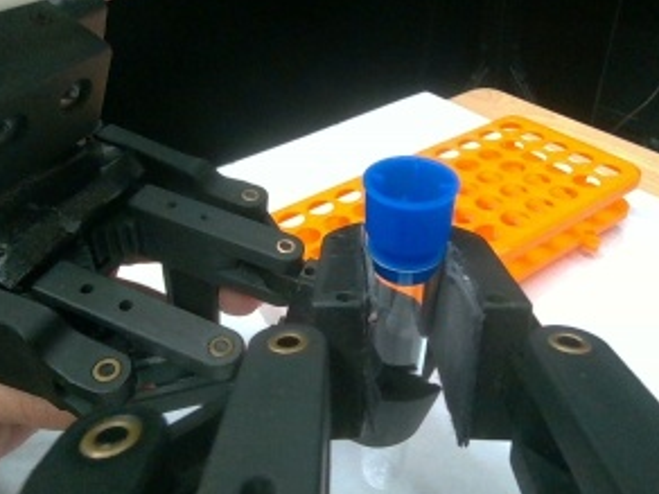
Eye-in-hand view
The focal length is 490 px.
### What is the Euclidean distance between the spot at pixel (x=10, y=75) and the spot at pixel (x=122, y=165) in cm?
3.7

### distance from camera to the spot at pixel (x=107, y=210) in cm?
13.7

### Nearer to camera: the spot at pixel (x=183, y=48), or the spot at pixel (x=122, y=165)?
spot at pixel (x=122, y=165)

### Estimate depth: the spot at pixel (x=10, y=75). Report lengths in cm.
11.3

